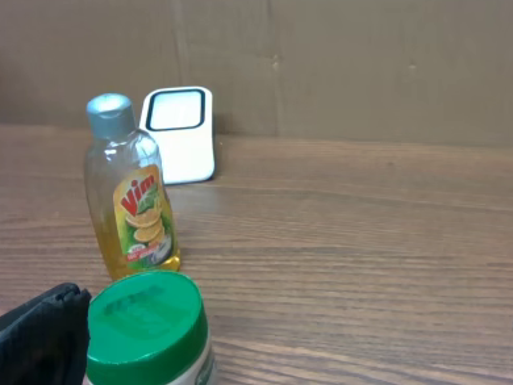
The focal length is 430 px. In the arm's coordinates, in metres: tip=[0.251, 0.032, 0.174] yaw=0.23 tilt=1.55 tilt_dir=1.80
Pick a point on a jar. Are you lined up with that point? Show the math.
Jar: at (149, 355)
Where the gripper would land if lowered straight down: below the picture
Offset right in the picture ≈ -0.083 m
Offset up in the picture ≈ 0.073 m
Picture right, in the arm's axes = (cos(yaw), sin(yaw)) = (cos(0.23), sin(0.23)) = (0.974, 0.228)
Picture up, in the arm's axes = (-sin(yaw), cos(yaw)) = (-0.228, 0.974)
Move = offset right × picture right + offset up × picture up = -0.083 × (0.974, 0.228) + 0.073 × (-0.228, 0.974) = (-0.097, 0.052) m
Goal = tip + move = (0.251, 0.032) + (-0.097, 0.052) = (0.154, 0.084) m
Length of the move = √((-0.097)² + 0.052²) = 0.110 m
Lined up (within 0.02 m)? 0.110 ≥ 0.02, so no
